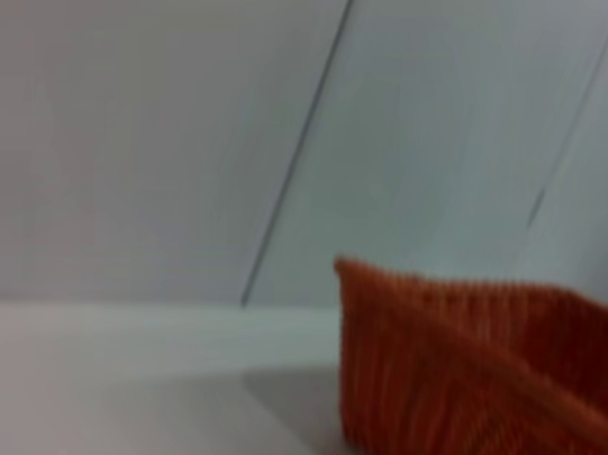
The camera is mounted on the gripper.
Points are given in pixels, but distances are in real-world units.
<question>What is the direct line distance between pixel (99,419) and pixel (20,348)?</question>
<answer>About 0.083 m.</answer>
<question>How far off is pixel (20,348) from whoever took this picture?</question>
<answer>About 0.441 m.</answer>
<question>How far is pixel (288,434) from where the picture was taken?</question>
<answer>About 0.452 m.</answer>
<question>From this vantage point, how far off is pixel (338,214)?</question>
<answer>About 0.618 m.</answer>
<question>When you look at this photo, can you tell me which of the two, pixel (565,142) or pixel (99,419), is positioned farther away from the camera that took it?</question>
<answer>Pixel (565,142).</answer>
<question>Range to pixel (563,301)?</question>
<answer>About 0.618 m.</answer>
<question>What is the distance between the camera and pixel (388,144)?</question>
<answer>About 0.616 m.</answer>
